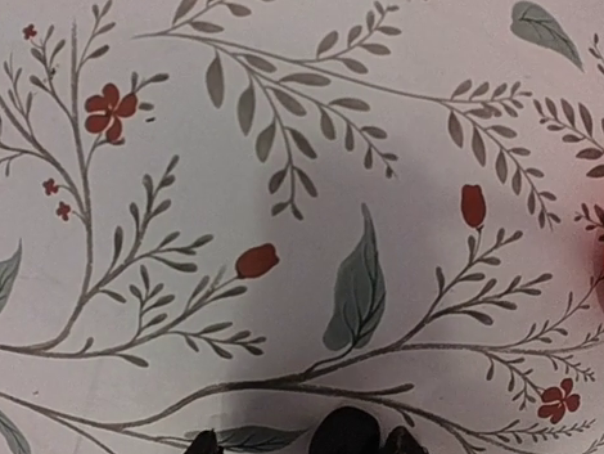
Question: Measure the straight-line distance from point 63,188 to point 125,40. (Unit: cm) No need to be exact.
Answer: approximately 4 centimetres

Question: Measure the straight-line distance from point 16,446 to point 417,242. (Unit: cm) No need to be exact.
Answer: approximately 13 centimetres

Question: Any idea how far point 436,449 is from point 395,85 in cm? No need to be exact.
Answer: approximately 9 centimetres

